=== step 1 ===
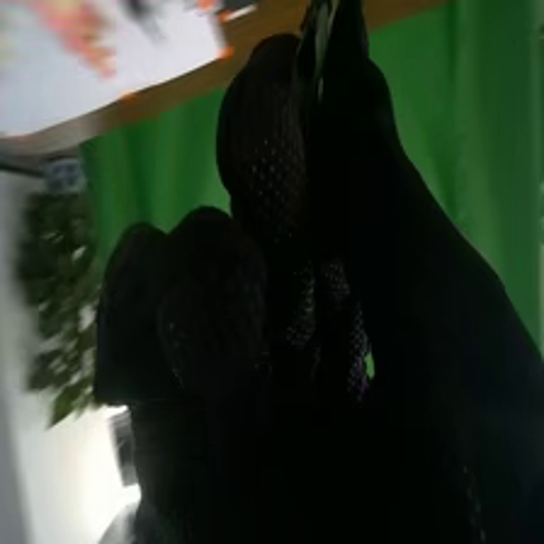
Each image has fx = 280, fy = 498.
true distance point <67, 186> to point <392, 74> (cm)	293.1
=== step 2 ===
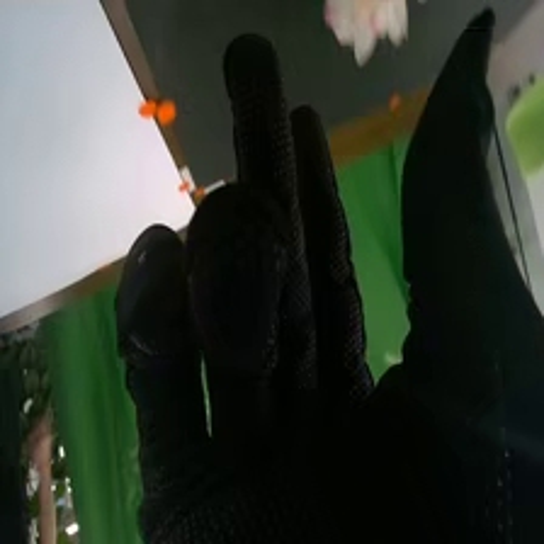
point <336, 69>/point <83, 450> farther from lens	point <83, 450>
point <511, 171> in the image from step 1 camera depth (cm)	112.0
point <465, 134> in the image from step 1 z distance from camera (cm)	113.9
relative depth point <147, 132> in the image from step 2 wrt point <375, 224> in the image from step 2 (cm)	-109.0
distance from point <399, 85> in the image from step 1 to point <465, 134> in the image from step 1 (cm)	29.5
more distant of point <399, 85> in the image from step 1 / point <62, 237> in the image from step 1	point <62, 237> in the image from step 1
